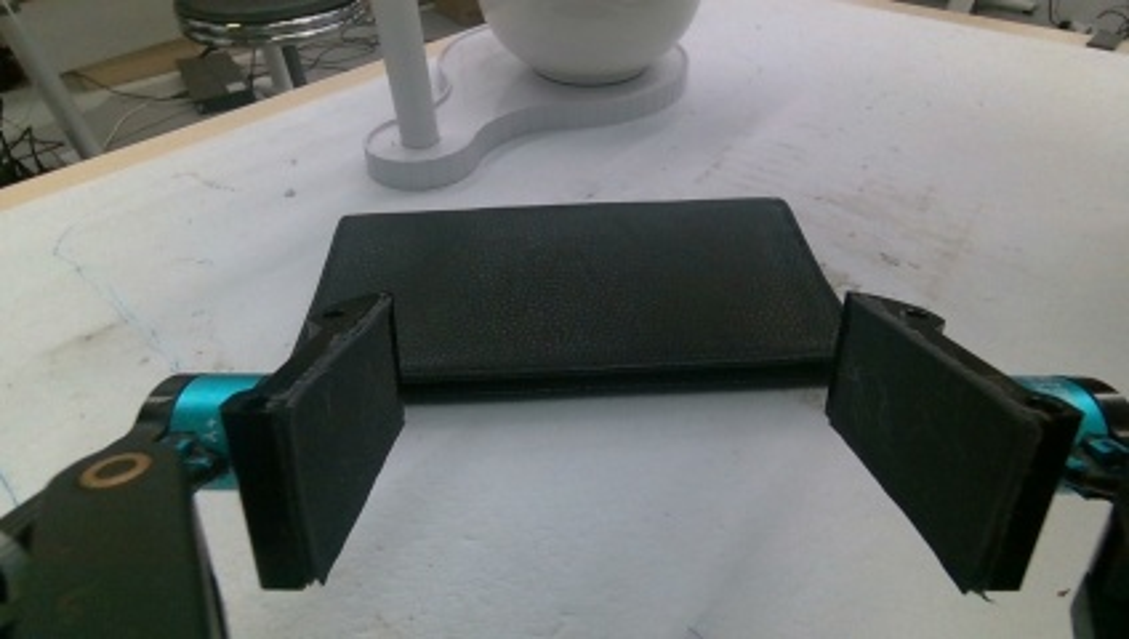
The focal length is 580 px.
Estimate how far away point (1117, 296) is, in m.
0.234
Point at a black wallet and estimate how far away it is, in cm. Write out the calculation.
Pixel: (573, 299)
Edges: (312, 307), (828, 288)
Span in the image = sqrt((828 - 312)^2 + (307 - 288)^2) = 516 px
True span ≈ 18.7 cm
Depth = focal length * true span / span in the image = 580 * 18.7 / 516 = 21.0 cm
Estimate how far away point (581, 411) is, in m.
0.192
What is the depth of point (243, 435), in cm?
6.8
